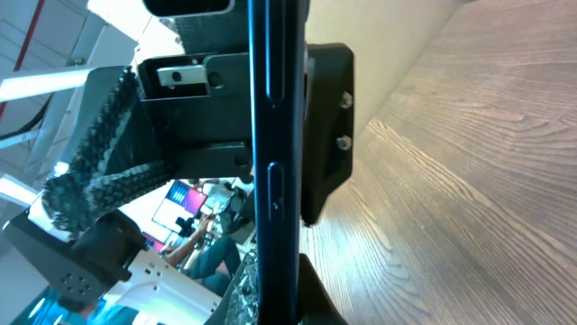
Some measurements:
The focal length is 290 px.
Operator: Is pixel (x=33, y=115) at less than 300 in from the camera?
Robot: Yes
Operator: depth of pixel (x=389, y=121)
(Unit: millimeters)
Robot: 679
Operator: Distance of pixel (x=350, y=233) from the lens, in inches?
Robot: 22.0
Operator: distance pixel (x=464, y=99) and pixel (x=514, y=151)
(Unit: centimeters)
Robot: 16.3
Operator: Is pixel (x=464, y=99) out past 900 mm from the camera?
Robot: No
